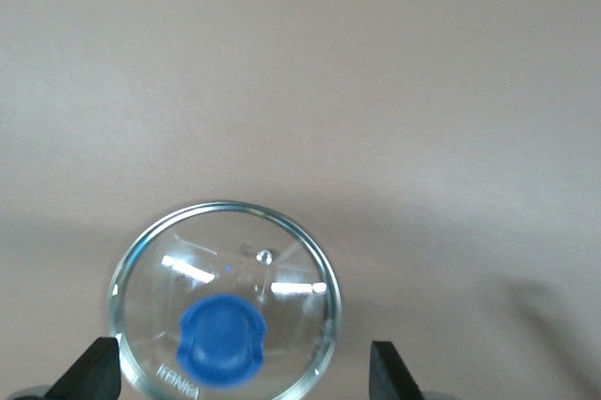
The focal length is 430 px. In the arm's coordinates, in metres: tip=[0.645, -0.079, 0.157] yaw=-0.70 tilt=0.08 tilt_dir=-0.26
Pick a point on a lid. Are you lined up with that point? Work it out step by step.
Lid: at (226, 309)
Spot straight below the gripper: (243, 275)
Error right in the image ≈ -0.012 m
Error up in the image ≈ -0.011 m
Image right, in the arm's axes = (cos(yaw), sin(yaw)) = (cos(-0.70), sin(-0.70)) = (0.765, -0.644)
Image up, in the arm's axes = (-sin(yaw), cos(yaw)) = (0.644, 0.765)
Move = error right × image right + error up × image up = -0.012 × (0.765, -0.644) + (-0.011) × (0.644, 0.765) = (-0.016, -0.001) m
New position = tip + move = (0.645, -0.079) + (-0.016, -0.001) = (0.629, -0.080) m
Length of the move = √((-0.016)² + (-0.001)²) = 0.016 m
Lined up (within 0.02 m)? 0.016 < 0.02, so yes
